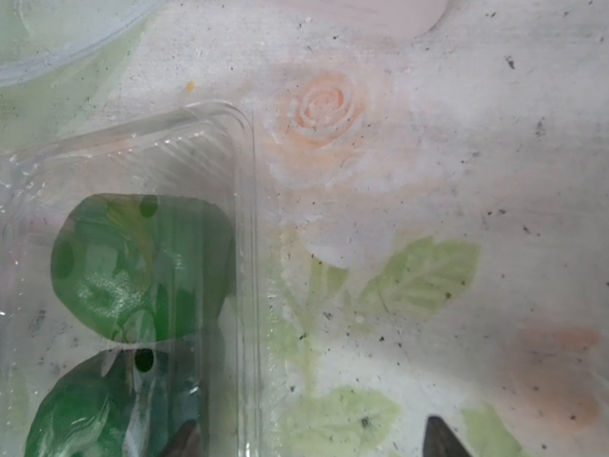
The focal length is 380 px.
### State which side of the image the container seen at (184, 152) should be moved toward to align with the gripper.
Right

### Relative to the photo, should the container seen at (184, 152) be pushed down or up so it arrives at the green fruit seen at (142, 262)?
Down

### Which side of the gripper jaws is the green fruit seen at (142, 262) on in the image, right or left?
Left

